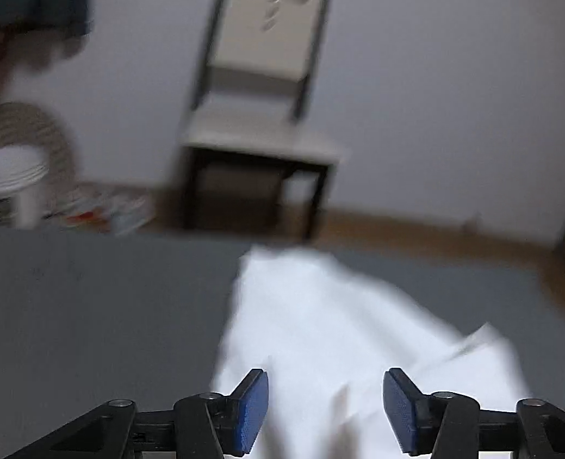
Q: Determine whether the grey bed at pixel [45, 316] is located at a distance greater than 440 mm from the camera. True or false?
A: false
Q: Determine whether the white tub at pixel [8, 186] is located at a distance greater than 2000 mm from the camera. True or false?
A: false
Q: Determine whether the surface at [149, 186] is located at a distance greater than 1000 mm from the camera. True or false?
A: true
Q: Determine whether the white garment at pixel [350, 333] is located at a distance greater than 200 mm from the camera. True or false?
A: true
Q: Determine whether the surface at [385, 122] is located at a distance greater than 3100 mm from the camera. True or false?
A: false
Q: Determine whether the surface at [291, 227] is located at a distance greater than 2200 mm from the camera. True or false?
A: false
